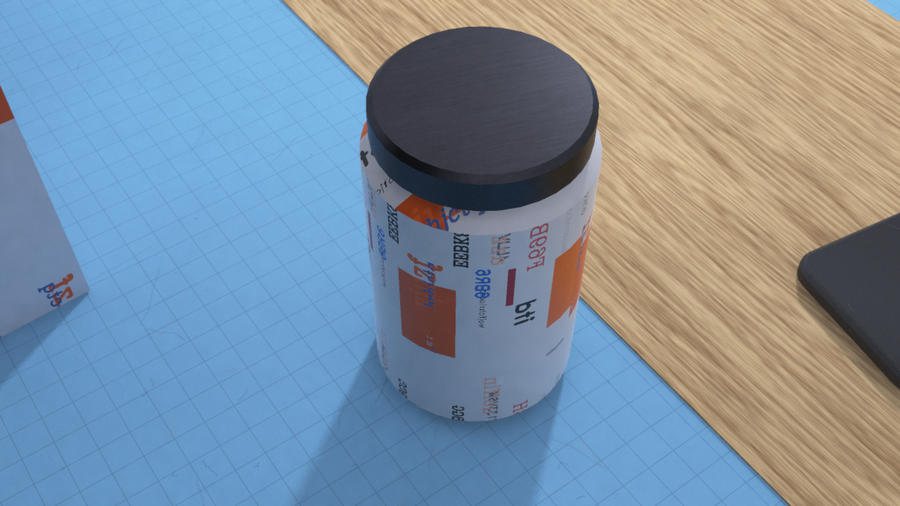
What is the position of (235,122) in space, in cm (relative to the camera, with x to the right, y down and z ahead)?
(-10.3, -6.3, 48.7)

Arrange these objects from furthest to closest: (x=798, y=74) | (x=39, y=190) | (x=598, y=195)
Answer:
(x=798, y=74)
(x=598, y=195)
(x=39, y=190)

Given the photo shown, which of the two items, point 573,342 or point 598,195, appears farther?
point 598,195

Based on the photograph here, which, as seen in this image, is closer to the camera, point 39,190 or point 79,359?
point 39,190

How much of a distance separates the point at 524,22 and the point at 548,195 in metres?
0.263

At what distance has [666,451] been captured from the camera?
375mm

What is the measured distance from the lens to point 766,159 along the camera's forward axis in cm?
47.1

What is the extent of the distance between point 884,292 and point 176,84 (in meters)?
0.341

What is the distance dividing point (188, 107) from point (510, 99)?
0.242 m

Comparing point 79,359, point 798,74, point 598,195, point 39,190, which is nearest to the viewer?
point 39,190

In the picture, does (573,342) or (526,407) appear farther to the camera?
(573,342)

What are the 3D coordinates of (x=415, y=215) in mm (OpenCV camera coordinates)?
(-10, -11, 298)

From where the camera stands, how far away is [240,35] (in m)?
0.530

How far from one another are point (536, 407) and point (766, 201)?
0.152m

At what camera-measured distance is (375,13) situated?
21.28 inches

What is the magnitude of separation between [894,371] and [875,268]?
5.0 centimetres

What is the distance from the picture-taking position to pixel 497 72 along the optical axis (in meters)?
0.311

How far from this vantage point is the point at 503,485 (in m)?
0.366

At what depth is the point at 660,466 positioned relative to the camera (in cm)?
37.1

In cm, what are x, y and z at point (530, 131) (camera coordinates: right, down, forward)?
(2.3, -3.5, 29.4)

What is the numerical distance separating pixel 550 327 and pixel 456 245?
63 mm

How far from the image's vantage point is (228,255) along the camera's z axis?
0.434 m

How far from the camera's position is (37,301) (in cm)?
40.6
